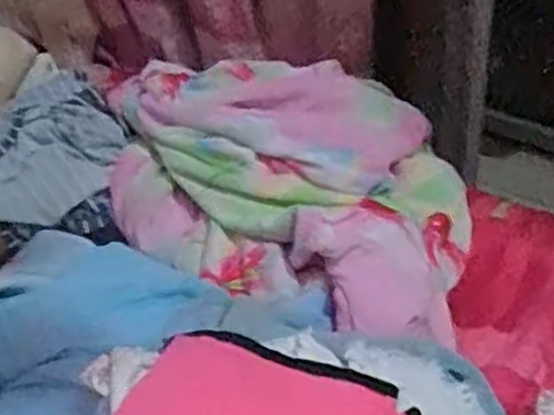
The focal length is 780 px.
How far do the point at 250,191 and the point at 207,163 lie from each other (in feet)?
0.224

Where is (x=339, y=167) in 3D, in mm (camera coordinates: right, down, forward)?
(71, -46, 892)

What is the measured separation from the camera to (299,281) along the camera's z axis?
2.675 ft

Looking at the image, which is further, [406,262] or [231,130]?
[231,130]

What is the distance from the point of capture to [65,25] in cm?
127.8

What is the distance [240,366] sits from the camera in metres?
0.612

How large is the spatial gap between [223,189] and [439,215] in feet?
0.825

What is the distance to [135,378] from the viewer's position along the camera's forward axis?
0.582m

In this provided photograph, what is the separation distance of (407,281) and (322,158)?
0.662 feet

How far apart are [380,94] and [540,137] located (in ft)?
3.592

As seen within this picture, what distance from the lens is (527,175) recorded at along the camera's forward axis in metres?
1.974

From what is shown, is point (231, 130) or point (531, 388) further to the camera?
point (231, 130)

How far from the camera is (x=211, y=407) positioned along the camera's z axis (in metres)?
0.565

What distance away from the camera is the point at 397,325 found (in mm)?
727

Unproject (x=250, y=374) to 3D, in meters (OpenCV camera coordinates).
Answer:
(-0.021, 0.130, 0.603)

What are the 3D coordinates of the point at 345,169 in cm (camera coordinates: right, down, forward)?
(7.9, -4.4, 89.3)

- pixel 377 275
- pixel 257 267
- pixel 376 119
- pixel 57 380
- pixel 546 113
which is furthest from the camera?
pixel 546 113

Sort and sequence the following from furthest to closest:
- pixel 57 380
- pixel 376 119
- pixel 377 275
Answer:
pixel 376 119, pixel 377 275, pixel 57 380

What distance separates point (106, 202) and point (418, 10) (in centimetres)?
56.2

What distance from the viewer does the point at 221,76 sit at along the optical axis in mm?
951

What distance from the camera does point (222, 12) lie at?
122.0 cm

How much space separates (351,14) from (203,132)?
40.2 centimetres

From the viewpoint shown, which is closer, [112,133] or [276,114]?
[276,114]
